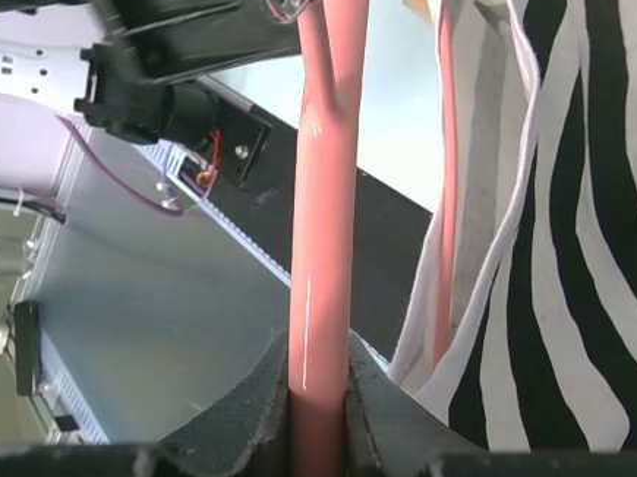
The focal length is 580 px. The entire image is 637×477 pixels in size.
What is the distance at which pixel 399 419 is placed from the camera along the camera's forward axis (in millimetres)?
82

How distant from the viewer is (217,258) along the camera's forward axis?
62.4 centimetres

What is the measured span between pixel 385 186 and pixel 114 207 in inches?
17.42

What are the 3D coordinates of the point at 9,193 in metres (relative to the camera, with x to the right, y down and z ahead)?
(-0.456, -0.066, 0.848)

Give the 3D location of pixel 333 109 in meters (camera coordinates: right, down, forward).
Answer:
(0.003, -0.023, 0.105)

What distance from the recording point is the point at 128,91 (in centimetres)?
53.8

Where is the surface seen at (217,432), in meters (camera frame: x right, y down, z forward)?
(-0.014, 0.026, 0.077)

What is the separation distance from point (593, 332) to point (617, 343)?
0.014 metres

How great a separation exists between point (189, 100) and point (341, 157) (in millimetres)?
526

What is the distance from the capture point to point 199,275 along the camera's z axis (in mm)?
641

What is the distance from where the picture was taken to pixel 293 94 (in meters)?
0.571

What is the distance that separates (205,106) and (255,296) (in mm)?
209

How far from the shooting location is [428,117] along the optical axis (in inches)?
18.50

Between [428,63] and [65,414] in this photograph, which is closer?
[428,63]

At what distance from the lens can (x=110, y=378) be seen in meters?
0.750

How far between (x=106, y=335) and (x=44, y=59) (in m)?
0.389

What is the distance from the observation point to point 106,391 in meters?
0.752

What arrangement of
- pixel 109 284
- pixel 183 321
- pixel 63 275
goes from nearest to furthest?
pixel 183 321
pixel 109 284
pixel 63 275

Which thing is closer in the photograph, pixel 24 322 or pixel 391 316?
pixel 391 316

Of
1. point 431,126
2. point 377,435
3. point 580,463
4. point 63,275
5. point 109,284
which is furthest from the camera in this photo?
point 63,275

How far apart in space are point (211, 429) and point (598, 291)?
0.317m

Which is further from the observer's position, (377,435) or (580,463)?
(377,435)

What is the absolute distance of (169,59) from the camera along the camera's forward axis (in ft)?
0.832
